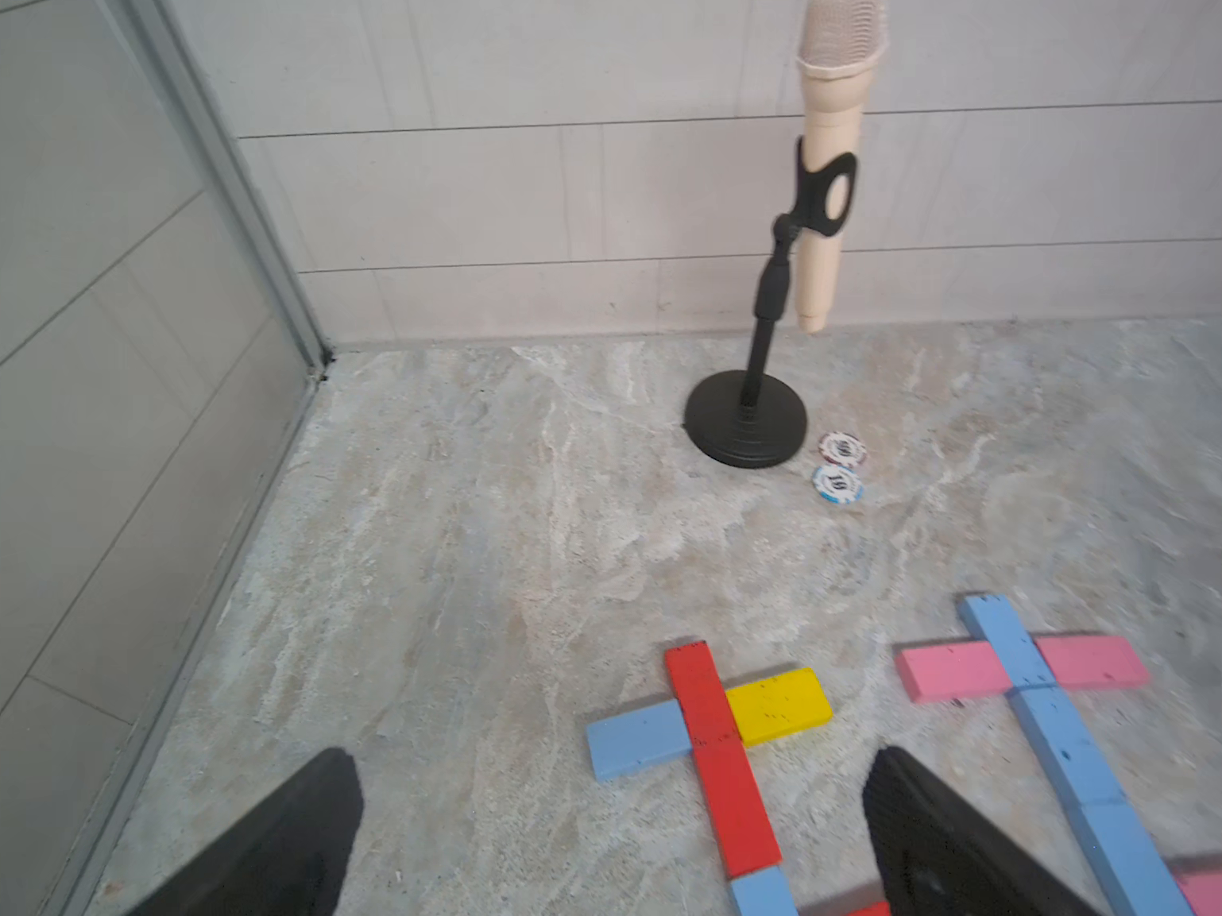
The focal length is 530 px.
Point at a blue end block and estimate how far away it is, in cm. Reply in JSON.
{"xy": [639, 739], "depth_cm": 32.0}
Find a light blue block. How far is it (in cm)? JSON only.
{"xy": [1078, 771], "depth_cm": 31.0}
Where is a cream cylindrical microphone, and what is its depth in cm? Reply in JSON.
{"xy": [845, 10], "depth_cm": 29.1}
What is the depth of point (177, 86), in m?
0.431
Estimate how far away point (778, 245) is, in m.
0.388
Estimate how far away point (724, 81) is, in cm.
46.3
